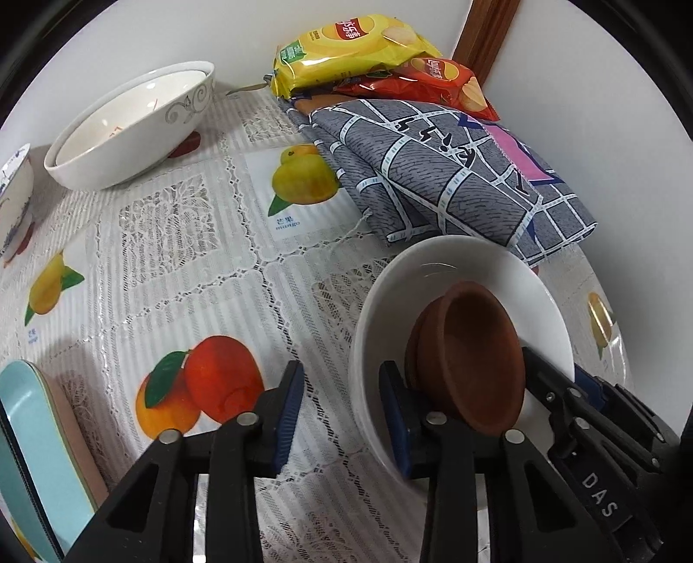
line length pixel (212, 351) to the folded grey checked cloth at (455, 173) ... 166 mm
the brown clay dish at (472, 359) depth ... 114 mm
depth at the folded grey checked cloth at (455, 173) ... 124 mm
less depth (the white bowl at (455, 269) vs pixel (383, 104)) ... the white bowl at (455, 269)
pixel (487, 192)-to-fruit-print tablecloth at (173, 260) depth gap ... 33 mm
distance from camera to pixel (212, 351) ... 134 mm
